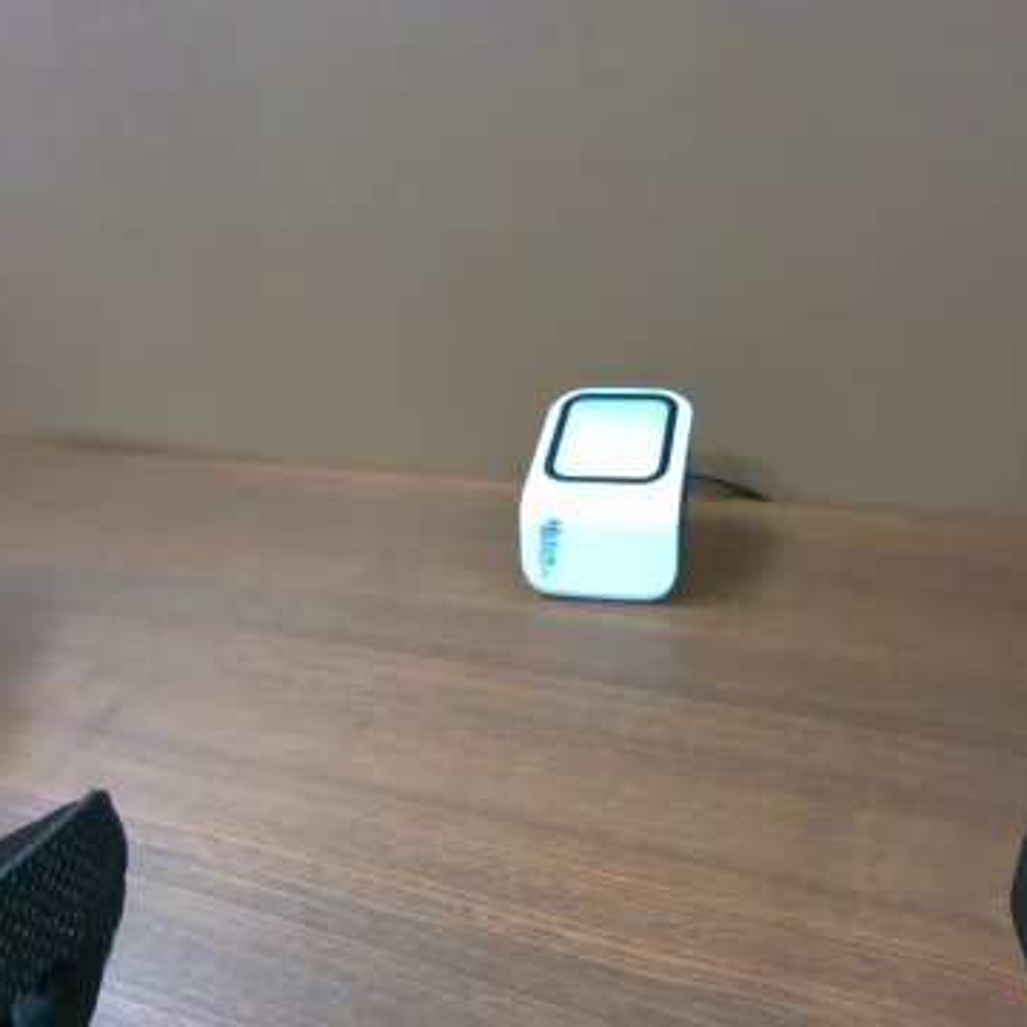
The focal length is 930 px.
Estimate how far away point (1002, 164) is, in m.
0.51
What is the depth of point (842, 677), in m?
0.45
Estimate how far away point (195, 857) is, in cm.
36.2
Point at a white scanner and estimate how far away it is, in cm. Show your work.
Pixel: (609, 472)
Edges: (527, 488), (687, 498)
Apparent size = √((687 − 527)² + (498 − 488)²) = 160 px
True size ≈ 9.0 cm
Depth = focal length × true size / apparent size = 930 × 9.0 / 160 = 52.3 cm
